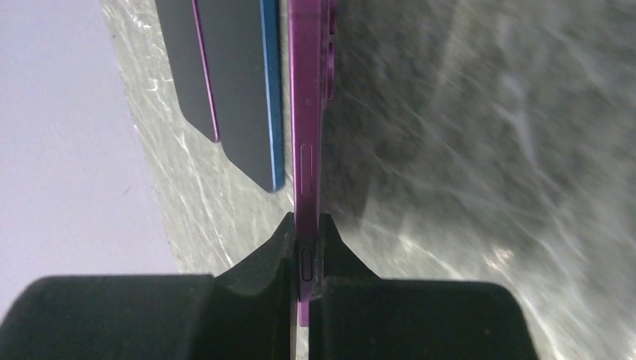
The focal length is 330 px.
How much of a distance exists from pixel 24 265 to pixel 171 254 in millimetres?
238

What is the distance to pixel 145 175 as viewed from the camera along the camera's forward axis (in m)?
0.550

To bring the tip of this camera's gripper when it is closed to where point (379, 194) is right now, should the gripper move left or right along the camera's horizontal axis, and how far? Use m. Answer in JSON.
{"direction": "right", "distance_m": 0.032}

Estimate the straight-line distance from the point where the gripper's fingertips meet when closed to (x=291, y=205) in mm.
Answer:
71

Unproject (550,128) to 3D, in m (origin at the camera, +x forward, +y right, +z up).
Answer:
(0.091, 0.064, 0.014)

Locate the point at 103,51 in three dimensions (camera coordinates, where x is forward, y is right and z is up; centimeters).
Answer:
(41.7, -28.6, 16.5)

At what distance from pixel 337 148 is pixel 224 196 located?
0.185m

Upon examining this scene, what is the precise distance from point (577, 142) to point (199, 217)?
1.304 ft

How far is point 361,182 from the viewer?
0.158 m

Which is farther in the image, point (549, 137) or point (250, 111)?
point (250, 111)

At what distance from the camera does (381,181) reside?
0.485ft

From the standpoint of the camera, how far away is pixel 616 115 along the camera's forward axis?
0.260ft

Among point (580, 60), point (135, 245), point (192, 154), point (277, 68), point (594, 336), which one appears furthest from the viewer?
point (135, 245)

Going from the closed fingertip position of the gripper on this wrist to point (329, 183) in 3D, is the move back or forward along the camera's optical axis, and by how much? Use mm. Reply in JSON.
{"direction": "forward", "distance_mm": 29}

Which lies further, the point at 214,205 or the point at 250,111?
the point at 214,205

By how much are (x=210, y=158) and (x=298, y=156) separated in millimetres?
237

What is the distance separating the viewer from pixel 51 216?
48.5 centimetres

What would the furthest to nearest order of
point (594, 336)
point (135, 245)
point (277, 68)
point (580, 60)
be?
point (135, 245) > point (277, 68) > point (594, 336) > point (580, 60)

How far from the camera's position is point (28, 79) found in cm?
38.3

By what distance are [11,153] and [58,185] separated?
0.240ft

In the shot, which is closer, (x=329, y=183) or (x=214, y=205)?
(x=329, y=183)

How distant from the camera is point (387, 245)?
0.161m

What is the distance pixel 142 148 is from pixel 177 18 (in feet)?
1.144

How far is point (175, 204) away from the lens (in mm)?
488

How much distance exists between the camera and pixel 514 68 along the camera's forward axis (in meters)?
0.092

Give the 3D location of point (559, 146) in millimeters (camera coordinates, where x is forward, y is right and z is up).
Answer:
(90, 66, 9)

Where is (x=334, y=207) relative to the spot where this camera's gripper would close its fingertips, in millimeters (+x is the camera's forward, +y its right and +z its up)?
(33, 12, 3)
